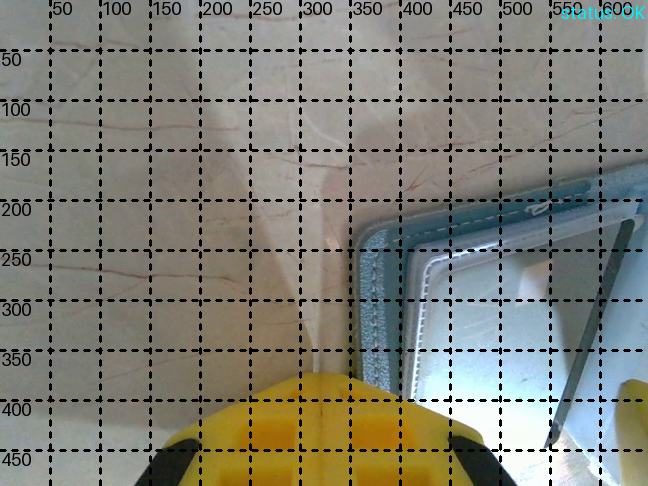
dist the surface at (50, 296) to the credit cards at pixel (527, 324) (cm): 10
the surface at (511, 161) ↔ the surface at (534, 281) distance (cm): 3
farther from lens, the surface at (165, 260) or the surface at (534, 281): surface at (534, 281)
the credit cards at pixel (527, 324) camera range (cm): 10
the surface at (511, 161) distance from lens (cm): 8
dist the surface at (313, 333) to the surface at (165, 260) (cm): 4
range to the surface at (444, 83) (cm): 7
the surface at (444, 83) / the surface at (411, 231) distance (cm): 3
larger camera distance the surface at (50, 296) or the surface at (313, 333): surface at (313, 333)
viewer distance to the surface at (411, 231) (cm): 8
